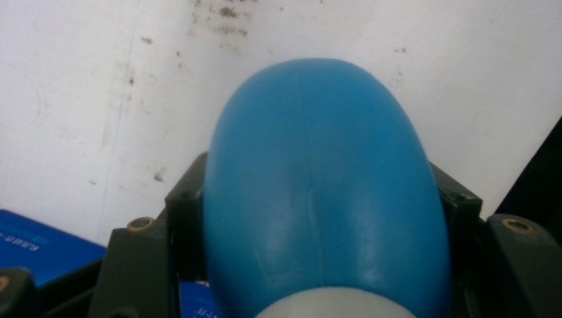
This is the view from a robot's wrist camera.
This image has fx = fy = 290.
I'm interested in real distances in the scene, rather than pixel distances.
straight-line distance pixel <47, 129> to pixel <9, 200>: 82 mm
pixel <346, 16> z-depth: 188 mm
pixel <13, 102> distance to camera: 221 mm
